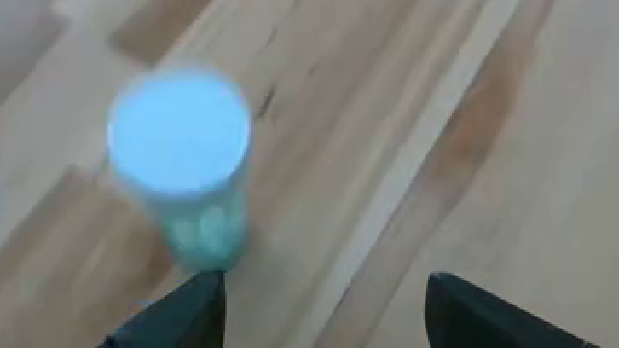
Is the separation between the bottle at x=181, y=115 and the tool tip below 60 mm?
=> Yes
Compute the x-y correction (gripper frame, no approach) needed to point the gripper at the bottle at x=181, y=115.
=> Left 29 mm, then up 36 mm
